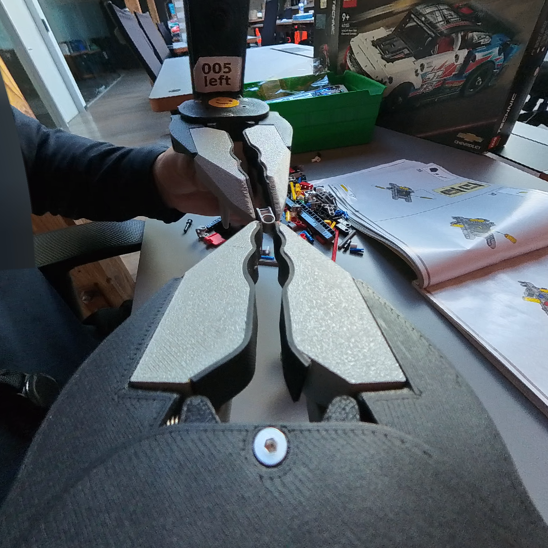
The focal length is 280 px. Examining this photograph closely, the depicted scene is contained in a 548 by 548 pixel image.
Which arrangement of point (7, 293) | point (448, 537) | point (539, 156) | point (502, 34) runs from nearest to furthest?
point (448, 537) → point (7, 293) → point (502, 34) → point (539, 156)

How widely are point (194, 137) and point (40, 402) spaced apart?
224mm

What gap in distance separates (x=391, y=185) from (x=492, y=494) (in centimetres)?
44.1

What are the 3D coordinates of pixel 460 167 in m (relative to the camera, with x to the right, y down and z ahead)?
(0.304, -0.178, 0.456)

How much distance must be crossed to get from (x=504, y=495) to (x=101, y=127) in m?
4.444

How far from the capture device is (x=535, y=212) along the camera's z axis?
299 mm

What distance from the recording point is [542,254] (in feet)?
0.985

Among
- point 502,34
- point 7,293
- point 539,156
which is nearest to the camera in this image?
point 7,293

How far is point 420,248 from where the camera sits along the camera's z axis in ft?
0.950

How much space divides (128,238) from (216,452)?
1.368ft

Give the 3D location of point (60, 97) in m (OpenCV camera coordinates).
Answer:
(-2.939, -2.456, 3.625)

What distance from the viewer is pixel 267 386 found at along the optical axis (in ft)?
0.758

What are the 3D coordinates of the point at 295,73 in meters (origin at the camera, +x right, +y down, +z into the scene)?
(0.064, -0.614, 0.809)

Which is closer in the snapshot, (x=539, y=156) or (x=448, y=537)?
(x=448, y=537)

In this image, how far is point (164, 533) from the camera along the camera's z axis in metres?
0.043

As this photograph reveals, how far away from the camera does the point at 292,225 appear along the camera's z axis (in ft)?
1.211

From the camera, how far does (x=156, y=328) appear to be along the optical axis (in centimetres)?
7.8

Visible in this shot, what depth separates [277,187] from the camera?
6.19 inches

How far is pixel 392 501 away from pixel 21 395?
26.6cm

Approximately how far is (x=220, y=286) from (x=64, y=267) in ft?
1.341

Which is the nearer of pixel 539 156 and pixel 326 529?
pixel 326 529

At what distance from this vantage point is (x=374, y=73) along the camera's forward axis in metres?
0.574
